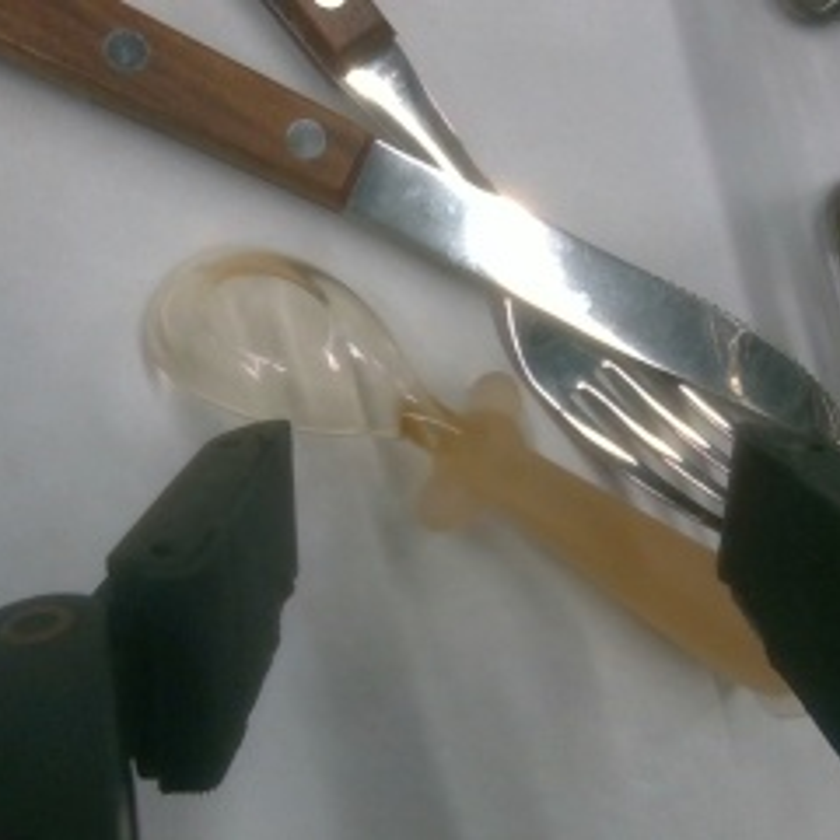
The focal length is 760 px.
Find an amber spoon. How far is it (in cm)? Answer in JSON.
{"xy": [470, 460], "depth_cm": 11.7}
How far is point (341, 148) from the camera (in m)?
0.117
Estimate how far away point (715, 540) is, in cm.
14.5
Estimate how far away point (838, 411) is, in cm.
15.0
